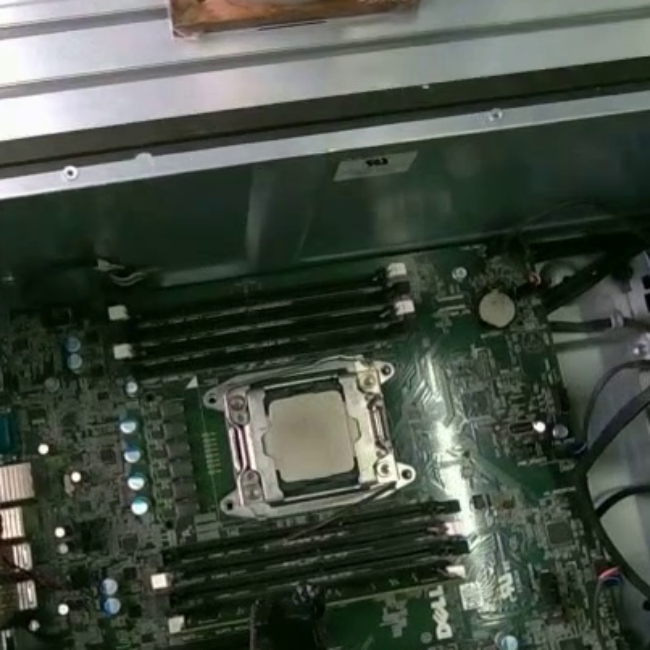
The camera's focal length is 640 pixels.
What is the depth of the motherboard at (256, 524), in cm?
33.1
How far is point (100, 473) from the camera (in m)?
0.331
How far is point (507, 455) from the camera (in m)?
0.341
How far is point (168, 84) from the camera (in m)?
0.387
